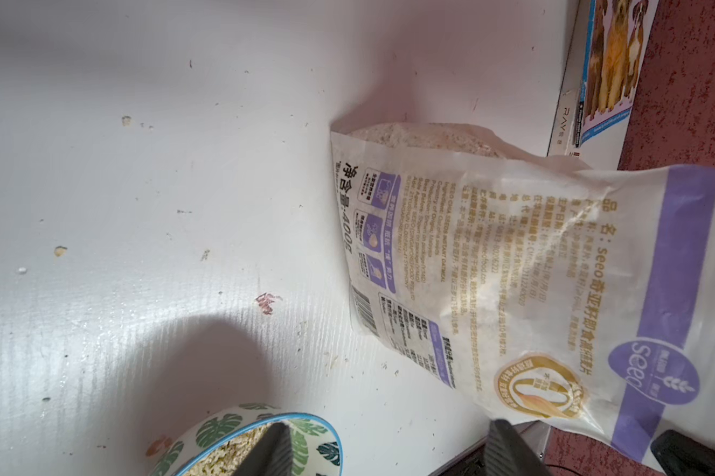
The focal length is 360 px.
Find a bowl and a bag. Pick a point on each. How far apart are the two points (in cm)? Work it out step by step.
Bowl: at (316, 473), depth ≈ 23.7 cm
Bag: at (585, 294), depth ≈ 14.7 cm
Gap across the image ≈ 17.8 cm
Depth gap = 23.7 - 14.7 = 9.0 cm
Distance = √(gap across the image² + depth gap²) = √(17.8² + 9.0²) = 19.9 cm
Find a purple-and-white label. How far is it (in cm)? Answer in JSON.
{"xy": [653, 365], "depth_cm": 14.3}
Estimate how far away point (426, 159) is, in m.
0.176
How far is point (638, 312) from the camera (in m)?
0.139
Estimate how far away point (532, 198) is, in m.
0.147
